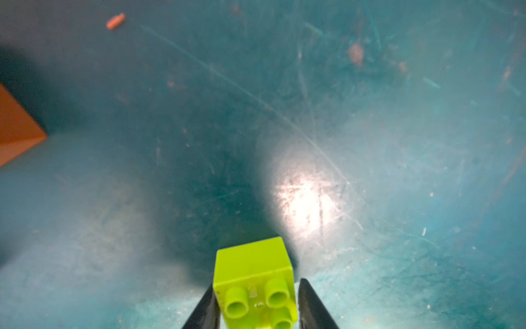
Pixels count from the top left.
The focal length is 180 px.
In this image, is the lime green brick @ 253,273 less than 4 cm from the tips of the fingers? yes
